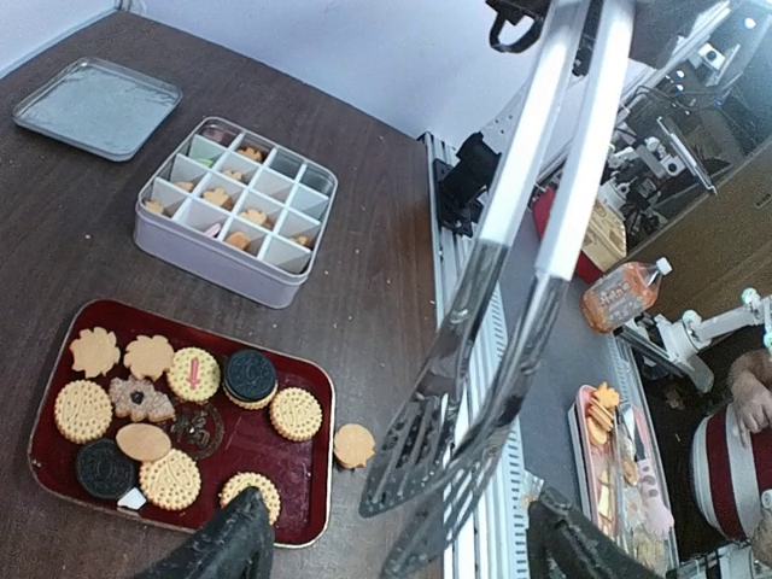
[request] Quick one: is the brown cookie at [94, 350] leftward of the tool tip? Answer yes or no.
[reply] Yes
[request] Would a move to the left bring the gripper in line with the flower-shaped cookie at [135, 398]? Answer yes or no.
[reply] Yes
[request] Compute the left/right, up/down and forward/back components of the move to the tray at [285, 186], in the hand frame. No need to be exact.
[reply] 0.13m left, 0.02m up and 0.39m forward to reach the tray at [285, 186].
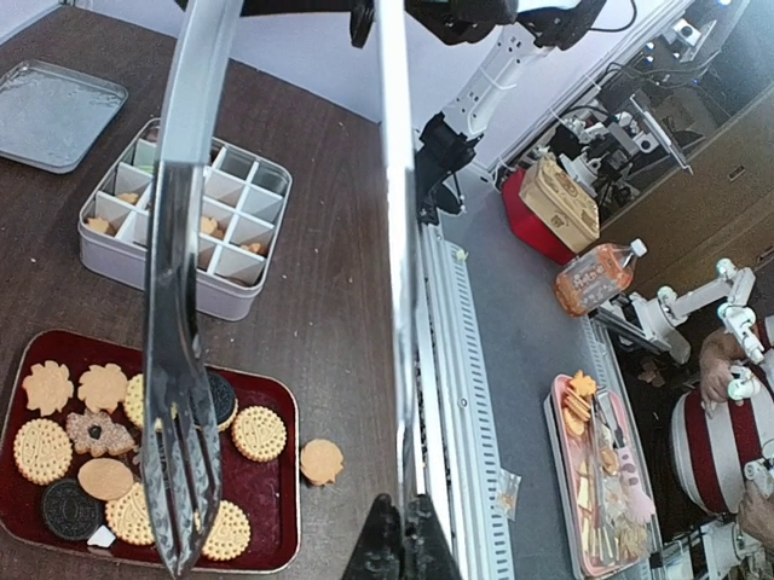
[request] Quick one: is the flower-shaped cookie at [94, 435] leftward of the tool tip? Answer yes or no.
[reply] Yes
[request] Would a move to the left bring the gripper in line with the brown cookie at [103, 383]? Answer yes or no.
[reply] Yes
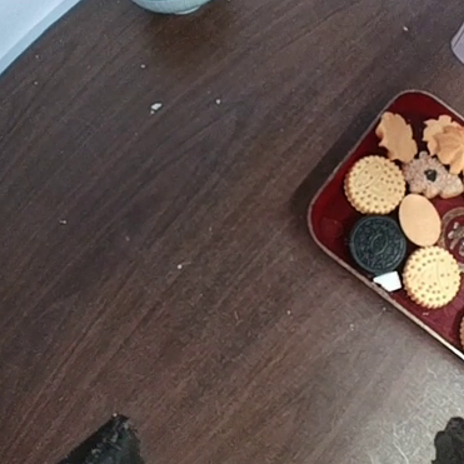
[request] Quick one: is the leaf-shaped cookie at [393, 131] leftward of the tool tip? Answer yes or no.
[reply] No
